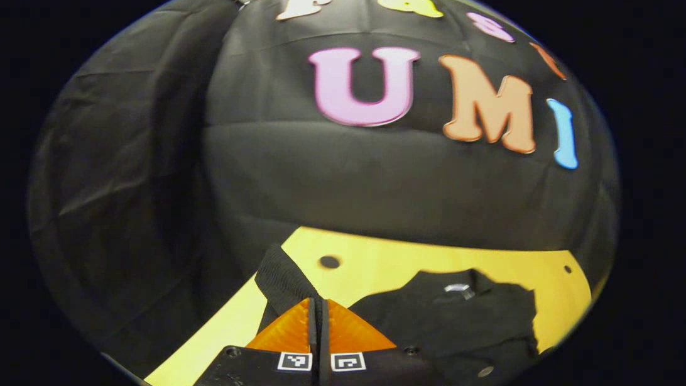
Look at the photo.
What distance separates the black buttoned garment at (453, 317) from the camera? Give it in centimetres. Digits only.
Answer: 23.6
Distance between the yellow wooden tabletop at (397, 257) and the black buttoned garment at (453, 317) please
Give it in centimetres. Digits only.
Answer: 21.9
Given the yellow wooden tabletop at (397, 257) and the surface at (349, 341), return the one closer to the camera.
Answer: surface at (349, 341)
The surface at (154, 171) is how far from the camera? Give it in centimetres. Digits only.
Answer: 36.2
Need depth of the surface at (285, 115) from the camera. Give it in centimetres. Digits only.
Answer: 51.6
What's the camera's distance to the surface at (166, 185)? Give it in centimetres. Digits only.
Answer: 40.9
